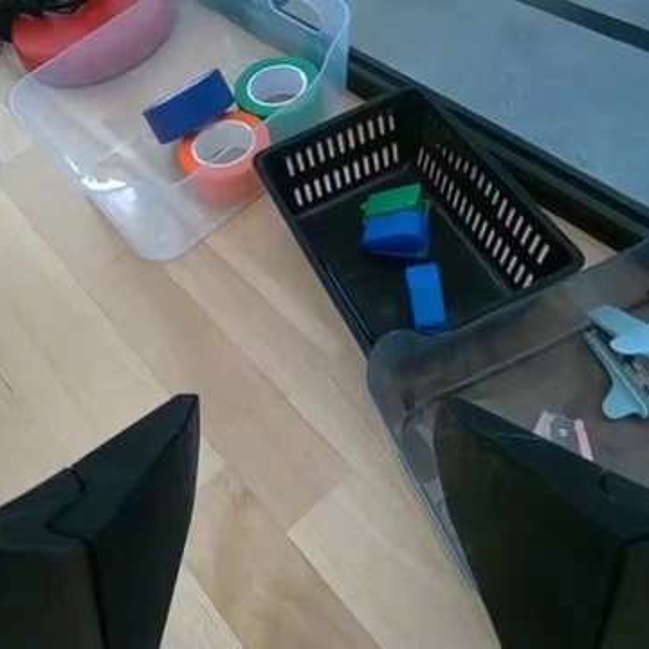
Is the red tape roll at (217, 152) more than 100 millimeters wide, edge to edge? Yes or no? no
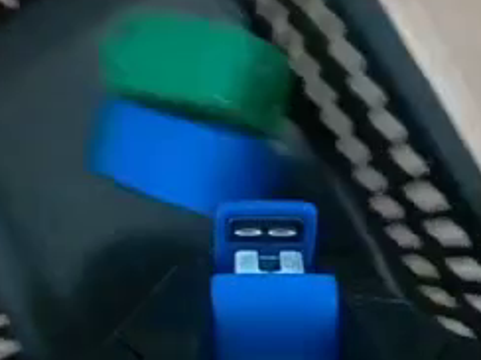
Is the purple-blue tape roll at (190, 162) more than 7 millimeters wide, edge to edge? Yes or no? yes
